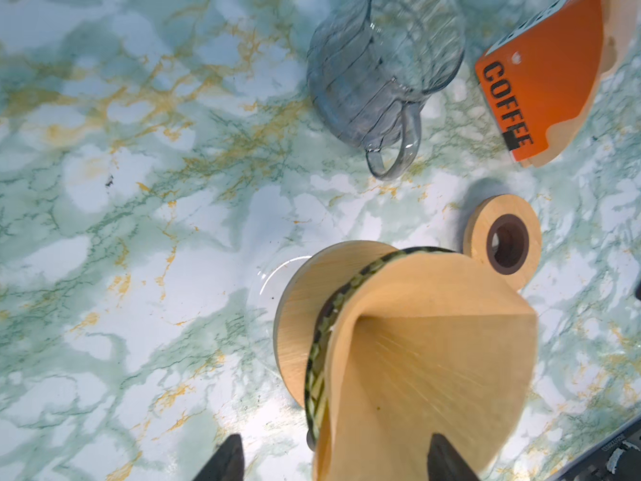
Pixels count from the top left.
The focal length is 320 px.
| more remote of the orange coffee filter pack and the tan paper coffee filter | The orange coffee filter pack. |
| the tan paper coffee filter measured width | 0.096 m. |
